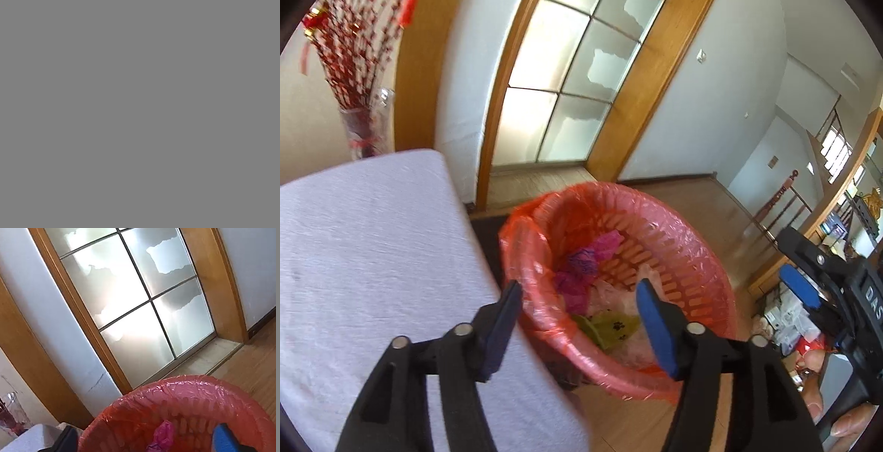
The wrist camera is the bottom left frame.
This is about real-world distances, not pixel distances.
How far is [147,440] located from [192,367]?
1.241 m

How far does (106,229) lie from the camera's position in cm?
119.2

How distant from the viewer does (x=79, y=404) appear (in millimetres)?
988

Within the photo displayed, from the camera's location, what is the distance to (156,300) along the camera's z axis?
144.1 centimetres

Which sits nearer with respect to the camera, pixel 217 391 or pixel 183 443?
pixel 217 391

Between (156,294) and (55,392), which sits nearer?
(55,392)

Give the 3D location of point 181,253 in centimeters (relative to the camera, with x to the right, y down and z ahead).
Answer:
(31.6, -65.7, 145.6)

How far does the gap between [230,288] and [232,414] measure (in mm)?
1260

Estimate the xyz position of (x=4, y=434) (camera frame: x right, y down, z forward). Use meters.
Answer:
(-0.706, 0.455, 0.847)

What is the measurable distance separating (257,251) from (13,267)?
1669 millimetres

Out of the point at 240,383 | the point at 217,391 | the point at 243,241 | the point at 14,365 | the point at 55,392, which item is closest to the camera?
the point at 217,391

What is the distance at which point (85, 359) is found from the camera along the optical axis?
98.8 cm

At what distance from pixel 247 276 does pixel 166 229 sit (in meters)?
0.688

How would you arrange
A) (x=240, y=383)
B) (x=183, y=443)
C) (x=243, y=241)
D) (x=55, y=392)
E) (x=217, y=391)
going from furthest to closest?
(x=243, y=241) > (x=240, y=383) > (x=55, y=392) > (x=183, y=443) > (x=217, y=391)

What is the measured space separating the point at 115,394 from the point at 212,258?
1.085 metres

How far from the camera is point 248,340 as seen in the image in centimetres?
150.1

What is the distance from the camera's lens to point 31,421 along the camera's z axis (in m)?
0.911

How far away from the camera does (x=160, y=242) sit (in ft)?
4.496

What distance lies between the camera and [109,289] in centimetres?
128.0

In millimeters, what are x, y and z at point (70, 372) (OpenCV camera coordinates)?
(-325, 146, 966)

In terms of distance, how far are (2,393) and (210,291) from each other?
1508mm

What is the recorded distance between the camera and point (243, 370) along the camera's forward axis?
1248 millimetres
